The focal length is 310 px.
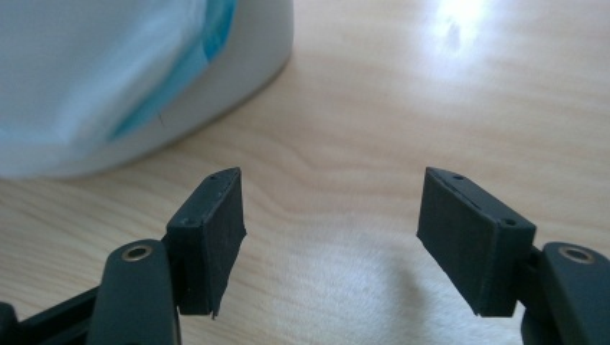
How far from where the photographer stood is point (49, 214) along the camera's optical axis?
0.476ft

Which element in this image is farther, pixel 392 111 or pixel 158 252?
pixel 392 111

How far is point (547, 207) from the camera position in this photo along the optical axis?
13.1 cm

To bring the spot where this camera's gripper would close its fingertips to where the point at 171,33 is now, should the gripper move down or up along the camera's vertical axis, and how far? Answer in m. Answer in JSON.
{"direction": "up", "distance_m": 0.050}

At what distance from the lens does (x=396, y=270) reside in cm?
12.0

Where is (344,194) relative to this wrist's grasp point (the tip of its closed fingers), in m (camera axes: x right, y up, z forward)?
(0.009, -0.004, 0.029)

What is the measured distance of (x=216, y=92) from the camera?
0.16 meters

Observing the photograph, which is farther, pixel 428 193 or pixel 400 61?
pixel 400 61

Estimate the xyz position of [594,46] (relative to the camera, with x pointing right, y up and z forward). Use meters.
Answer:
(0.174, 0.075, 0.187)

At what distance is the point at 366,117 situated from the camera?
0.549ft

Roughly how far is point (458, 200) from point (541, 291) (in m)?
0.02

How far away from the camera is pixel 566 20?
8.04 inches

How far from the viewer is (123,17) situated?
92mm

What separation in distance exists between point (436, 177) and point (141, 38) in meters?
0.10

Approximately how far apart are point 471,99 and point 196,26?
0.14 m

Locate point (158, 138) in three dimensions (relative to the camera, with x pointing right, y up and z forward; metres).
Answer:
(-0.072, 0.017, 0.155)

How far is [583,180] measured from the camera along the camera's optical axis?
13.7cm

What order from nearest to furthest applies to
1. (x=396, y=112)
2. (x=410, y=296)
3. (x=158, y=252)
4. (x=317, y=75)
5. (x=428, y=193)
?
(x=158, y=252), (x=428, y=193), (x=410, y=296), (x=396, y=112), (x=317, y=75)

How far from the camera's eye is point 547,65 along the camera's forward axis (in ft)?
0.59

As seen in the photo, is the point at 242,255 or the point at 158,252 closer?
the point at 158,252

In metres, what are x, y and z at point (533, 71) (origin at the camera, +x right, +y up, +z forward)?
(0.132, 0.058, 0.179)

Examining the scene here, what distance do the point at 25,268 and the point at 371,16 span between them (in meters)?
0.24

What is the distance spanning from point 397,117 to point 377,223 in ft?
0.21

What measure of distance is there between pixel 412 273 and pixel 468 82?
0.389 ft

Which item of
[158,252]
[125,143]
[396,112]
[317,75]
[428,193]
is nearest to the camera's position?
[158,252]

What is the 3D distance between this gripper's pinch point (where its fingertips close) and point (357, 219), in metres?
0.03

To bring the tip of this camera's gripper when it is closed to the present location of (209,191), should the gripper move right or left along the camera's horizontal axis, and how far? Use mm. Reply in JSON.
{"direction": "left", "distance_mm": 33}
